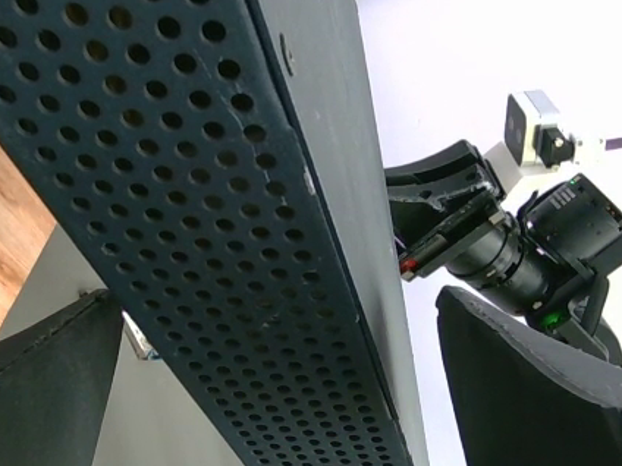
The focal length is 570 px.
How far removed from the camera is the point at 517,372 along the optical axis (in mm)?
101

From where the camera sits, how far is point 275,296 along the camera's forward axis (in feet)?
0.331

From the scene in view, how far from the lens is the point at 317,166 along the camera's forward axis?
8.5cm

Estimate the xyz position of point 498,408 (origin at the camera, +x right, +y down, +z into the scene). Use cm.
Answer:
(3.5, 3.3, 11.0)

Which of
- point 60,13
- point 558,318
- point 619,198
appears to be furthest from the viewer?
point 619,198

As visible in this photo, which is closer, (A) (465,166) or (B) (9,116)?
(B) (9,116)

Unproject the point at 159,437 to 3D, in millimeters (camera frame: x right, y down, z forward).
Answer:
(-159, 214, 591)

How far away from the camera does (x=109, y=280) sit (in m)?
0.100

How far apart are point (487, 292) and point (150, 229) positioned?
406 millimetres

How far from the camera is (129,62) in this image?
0.071 m

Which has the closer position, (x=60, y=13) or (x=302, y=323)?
(x=60, y=13)

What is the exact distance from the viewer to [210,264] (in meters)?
0.097

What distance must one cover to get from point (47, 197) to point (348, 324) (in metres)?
0.056

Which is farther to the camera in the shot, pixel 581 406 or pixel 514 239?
pixel 514 239

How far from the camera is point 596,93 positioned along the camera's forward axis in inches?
33.84

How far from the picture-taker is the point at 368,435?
136 mm

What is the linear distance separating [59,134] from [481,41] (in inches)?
35.45

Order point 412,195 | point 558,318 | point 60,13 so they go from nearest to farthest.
point 60,13 < point 412,195 < point 558,318

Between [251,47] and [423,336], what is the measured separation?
2.823ft

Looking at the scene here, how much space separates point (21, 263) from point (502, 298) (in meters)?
0.380

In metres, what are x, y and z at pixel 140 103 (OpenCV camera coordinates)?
(-0.023, -0.017, 0.075)

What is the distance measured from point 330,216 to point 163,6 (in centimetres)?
3.9

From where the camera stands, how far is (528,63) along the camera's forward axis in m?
0.873
